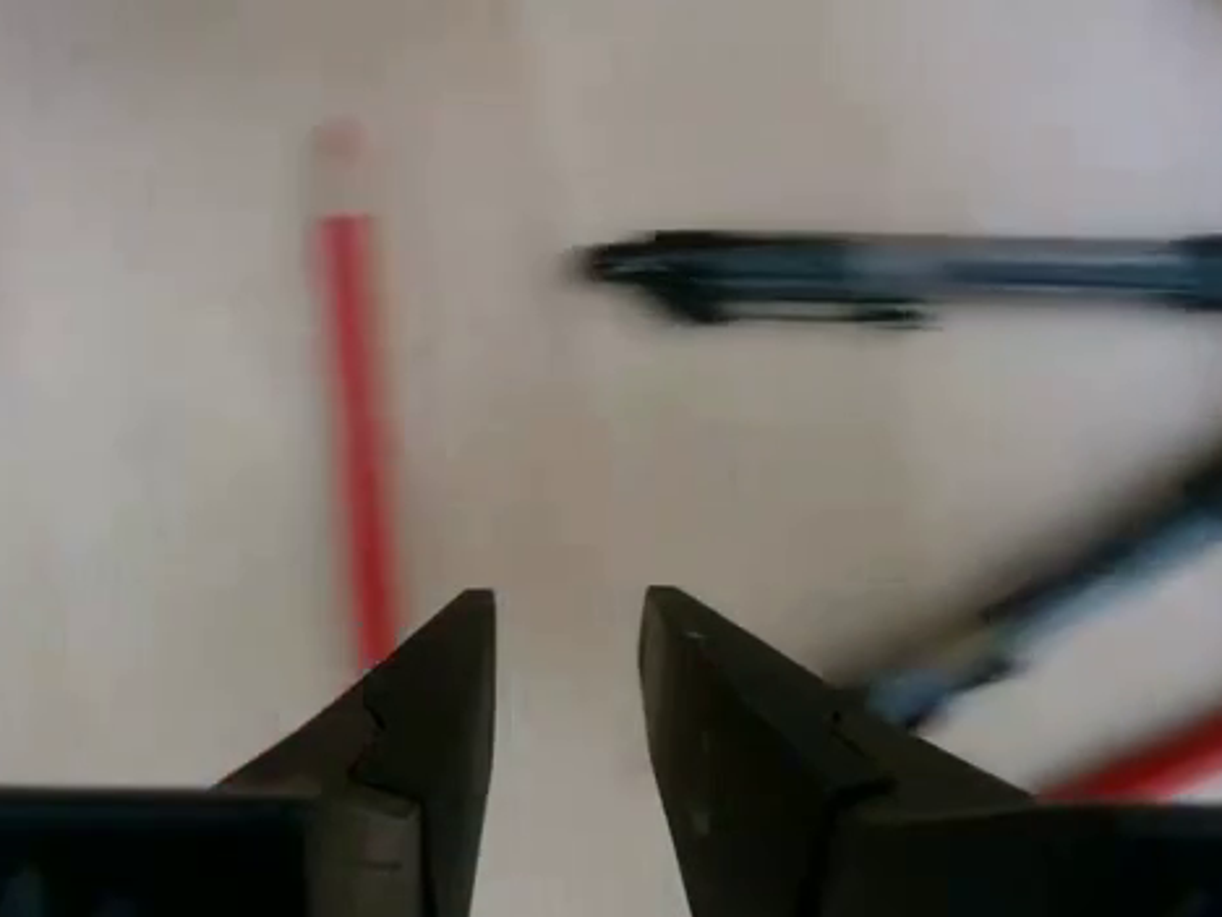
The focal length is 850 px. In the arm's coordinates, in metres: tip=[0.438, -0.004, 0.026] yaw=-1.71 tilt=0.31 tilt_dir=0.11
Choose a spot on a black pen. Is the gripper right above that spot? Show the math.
Black pen: at (907, 270)
Spot straight below the gripper: (572, 587)
Error right in the image ≈ 0.049 m
Error up in the image ≈ 0.050 m
Image right, in the arm's axes = (cos(yaw), sin(yaw)) = (cos(-1.71), sin(-1.71)) = (-0.139, -0.990)
Image up, in the arm's axes = (-sin(yaw), cos(yaw)) = (0.990, -0.139)
Move = error right · image right + error up · image up = 0.049 · (-0.139, -0.990) + 0.050 · (0.990, -0.139) = (0.043, -0.055) m
Goal = tip + move = (0.438, -0.004) + (0.043, -0.055) = (0.481, -0.059) m
Length of the move = √(0.043² + (-0.055)²) = 0.070 m
Lined up (within 0.02 m)? 0.070 ≥ 0.02, so no
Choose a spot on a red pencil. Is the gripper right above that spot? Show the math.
Red pencil: at (351, 393)
Spot straight below the gripper: (572, 587)
Error right in the image ≈ -0.036 m
Error up in the image ≈ 0.032 m
Image right, in the arm's axes = (cos(yaw), sin(yaw)) = (cos(-1.71), sin(-1.71)) = (-0.139, -0.990)
Image up, in the arm's axes = (-sin(yaw), cos(yaw)) = (0.990, -0.139)
Move = error right · image right + error up · image up = -0.036 · (-0.139, -0.990) + 0.032 · (0.990, -0.139) = (0.037, 0.031) m
Goal = tip + move = (0.438, -0.004) + (0.037, 0.031) = (0.475, 0.027) m
Length of the move = √(0.037² + 0.031²) = 0.048 m
Lined up (within 0.02 m)? 0.048 ≥ 0.02, so no
